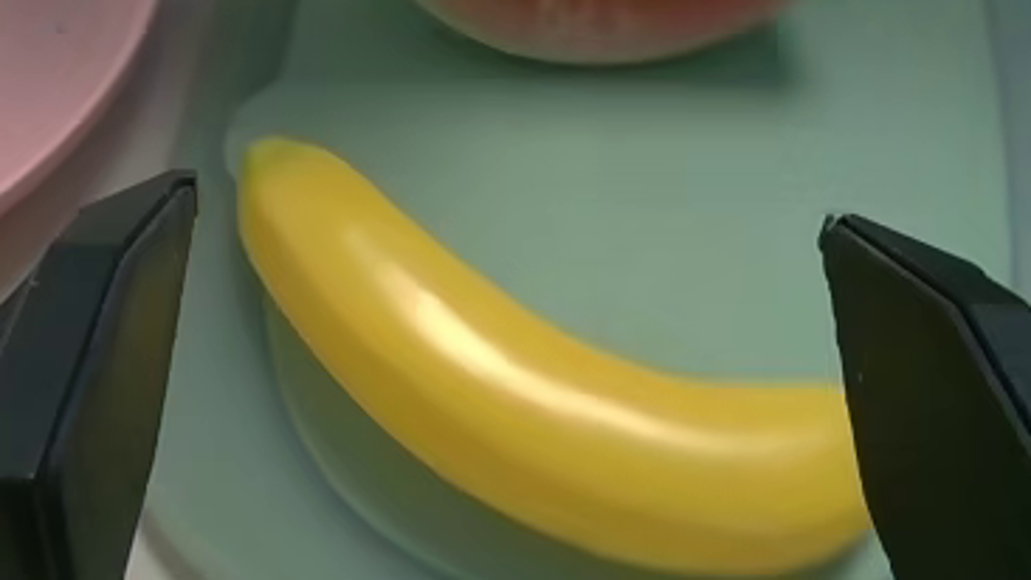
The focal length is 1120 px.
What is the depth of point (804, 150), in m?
0.273
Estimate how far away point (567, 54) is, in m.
0.278
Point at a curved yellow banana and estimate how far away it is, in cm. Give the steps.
Location: (646, 465)
Opposite edges: (251, 257), (857, 537)
Apparent span = √((857 − 251)² + (537 − 257)²) = 668 px
Actual span ≈ 13.3 cm
Distance = focal length × actual span ÷ apparent span = 1120 × 13.3 ÷ 668 = 22.3 cm
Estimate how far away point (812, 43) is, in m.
0.289
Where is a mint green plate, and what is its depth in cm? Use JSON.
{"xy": [646, 204], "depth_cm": 26.8}
